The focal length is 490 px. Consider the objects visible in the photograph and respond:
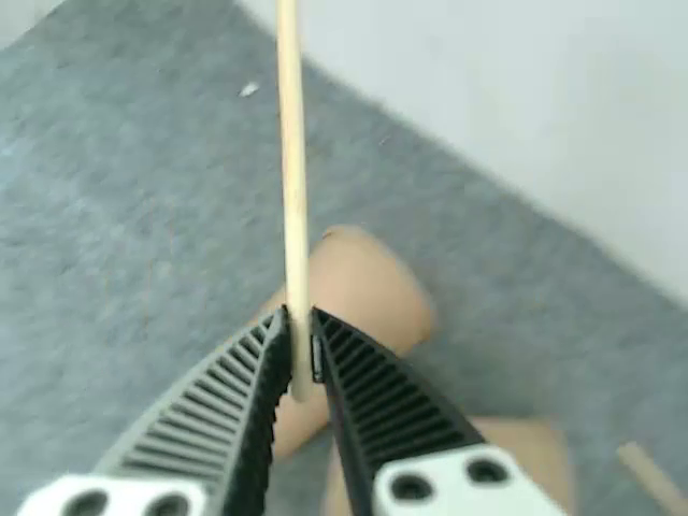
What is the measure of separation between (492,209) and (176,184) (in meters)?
0.192

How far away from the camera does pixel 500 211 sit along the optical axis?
308mm

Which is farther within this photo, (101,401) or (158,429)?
(101,401)

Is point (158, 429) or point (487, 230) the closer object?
point (158, 429)

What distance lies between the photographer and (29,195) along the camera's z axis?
0.257 meters

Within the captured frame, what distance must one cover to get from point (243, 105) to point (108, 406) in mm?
178

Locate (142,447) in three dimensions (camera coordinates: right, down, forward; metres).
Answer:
(-0.032, 0.033, 0.083)

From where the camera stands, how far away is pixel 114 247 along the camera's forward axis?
0.857 ft

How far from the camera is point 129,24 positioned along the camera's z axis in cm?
30.7

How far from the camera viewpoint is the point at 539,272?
0.996 ft

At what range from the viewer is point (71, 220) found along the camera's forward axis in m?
0.252

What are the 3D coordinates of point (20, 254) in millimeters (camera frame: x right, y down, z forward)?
(-155, 1, 243)

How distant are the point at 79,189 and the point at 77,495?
22.4 cm

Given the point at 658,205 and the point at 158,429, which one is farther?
the point at 658,205

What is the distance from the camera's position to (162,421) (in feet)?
0.293

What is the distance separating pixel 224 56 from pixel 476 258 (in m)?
0.198

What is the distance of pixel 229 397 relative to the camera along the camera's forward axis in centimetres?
9.5
